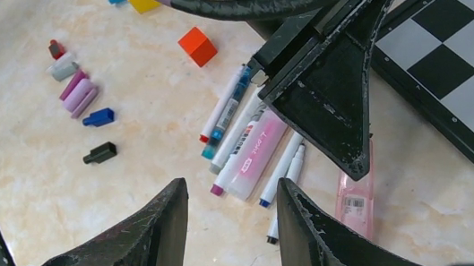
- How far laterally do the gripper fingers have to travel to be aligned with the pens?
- Approximately 0.2 centimetres to the right.
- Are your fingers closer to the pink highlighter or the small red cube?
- Should be the pink highlighter.
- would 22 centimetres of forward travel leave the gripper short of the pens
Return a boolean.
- false
